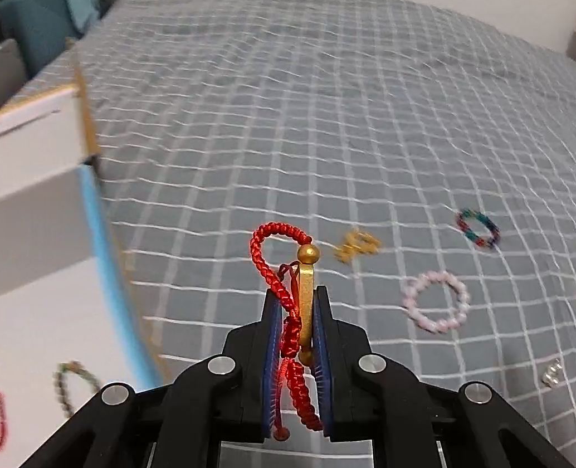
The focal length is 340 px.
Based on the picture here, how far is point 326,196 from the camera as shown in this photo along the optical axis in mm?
421

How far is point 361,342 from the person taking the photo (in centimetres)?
8.9

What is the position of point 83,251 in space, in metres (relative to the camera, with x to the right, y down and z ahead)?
(-0.224, 0.021, 0.328)

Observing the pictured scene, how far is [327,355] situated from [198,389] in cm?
3.3

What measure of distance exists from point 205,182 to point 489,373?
0.399 metres

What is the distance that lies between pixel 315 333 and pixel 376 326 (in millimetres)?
241

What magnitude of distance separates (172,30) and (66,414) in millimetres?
912

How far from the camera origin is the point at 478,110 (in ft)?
2.087

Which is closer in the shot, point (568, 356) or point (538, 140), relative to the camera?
point (568, 356)

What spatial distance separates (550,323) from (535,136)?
0.490 meters

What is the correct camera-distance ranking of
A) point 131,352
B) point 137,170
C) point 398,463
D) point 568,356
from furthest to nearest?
point 137,170 > point 568,356 > point 131,352 > point 398,463

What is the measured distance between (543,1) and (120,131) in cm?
142.2

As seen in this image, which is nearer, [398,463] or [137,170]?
[398,463]

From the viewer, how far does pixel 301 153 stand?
47.3 cm

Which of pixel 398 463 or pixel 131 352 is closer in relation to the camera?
pixel 398 463

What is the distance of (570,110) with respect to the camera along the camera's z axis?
2.324ft

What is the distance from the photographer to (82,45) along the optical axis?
2.412 feet

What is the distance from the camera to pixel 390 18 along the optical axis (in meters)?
0.834

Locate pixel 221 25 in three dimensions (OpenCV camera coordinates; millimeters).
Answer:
(-180, -554, 784)

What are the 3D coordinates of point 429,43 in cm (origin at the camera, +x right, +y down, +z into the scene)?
(39.1, -52.4, 78.2)

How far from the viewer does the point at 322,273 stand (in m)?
0.350

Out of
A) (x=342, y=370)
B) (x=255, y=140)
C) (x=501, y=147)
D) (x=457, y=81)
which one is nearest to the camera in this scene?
(x=342, y=370)

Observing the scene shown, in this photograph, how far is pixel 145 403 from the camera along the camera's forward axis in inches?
2.75
